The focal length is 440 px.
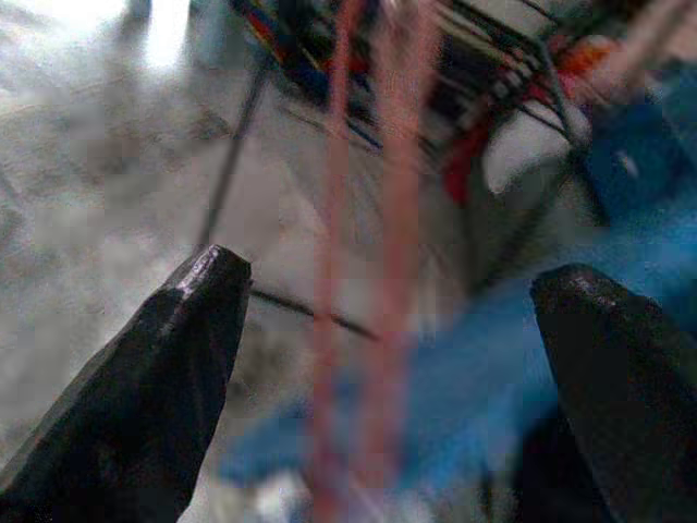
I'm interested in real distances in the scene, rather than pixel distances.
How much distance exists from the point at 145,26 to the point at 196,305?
1.459 meters

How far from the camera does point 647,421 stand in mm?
65

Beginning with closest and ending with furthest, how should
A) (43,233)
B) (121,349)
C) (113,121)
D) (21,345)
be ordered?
(121,349), (21,345), (43,233), (113,121)

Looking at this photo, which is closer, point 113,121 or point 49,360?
point 49,360

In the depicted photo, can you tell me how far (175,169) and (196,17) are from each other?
25.17 inches

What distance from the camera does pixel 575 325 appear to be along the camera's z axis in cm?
8.6

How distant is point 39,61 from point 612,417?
1.318 meters

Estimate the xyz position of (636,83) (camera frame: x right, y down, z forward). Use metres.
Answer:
(0.611, -0.374, 0.944)

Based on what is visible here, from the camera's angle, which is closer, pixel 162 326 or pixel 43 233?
pixel 162 326

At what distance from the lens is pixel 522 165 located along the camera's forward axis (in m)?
1.029

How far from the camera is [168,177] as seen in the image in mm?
1007

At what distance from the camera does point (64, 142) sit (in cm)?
94.4

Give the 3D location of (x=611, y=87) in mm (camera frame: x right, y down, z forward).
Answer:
(613, -401, 1037)

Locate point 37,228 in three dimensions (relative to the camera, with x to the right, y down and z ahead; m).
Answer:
(-0.600, -0.055, 0.834)

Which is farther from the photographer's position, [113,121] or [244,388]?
[113,121]

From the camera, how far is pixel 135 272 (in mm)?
867

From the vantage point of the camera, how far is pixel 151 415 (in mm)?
59

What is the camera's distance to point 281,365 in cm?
89.2

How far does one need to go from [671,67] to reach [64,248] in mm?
1223

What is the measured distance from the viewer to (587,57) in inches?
44.34

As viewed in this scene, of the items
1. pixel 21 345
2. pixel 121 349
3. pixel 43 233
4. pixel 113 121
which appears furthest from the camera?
pixel 113 121

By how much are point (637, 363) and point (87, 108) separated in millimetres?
1205

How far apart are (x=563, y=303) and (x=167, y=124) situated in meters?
1.162
